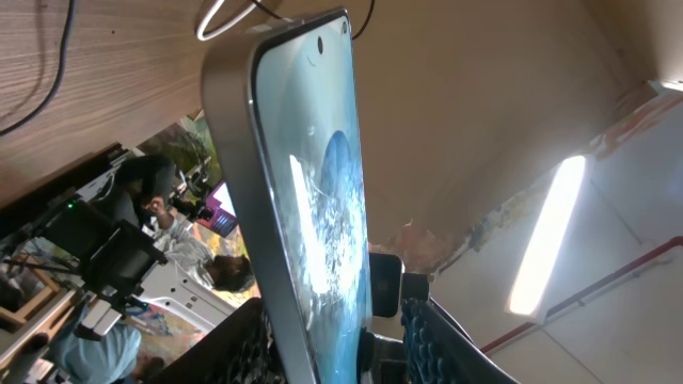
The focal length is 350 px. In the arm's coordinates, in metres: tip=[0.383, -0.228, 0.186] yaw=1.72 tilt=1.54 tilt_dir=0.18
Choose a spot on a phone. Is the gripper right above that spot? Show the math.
Phone: at (279, 86)
Going straight down, the gripper lands at: (323, 305)
Offset right in the image ≈ 0.040 m (measured in the arm's xy plane; from this camera angle, the point appears left of the landing spot)
Offset up in the image ≈ 0.015 m
Image right, in the arm's axes = (cos(yaw), sin(yaw)) = (cos(1.72), sin(1.72)) = (-0.149, 0.989)
Image up, in the arm's axes = (-sin(yaw), cos(yaw)) = (-0.989, -0.149)
Move = offset right × image right + offset up × image up = 0.040 × (-0.149, 0.989) + 0.015 × (-0.989, -0.149) = (-0.021, 0.037) m
Goal = tip + move = (0.383, -0.228) + (-0.021, 0.037) = (0.362, -0.191) m
Length of the move = √((-0.021)² + 0.037²) = 0.043 m
Lined up (within 0.02 m)? 0.043 ≥ 0.02, so no
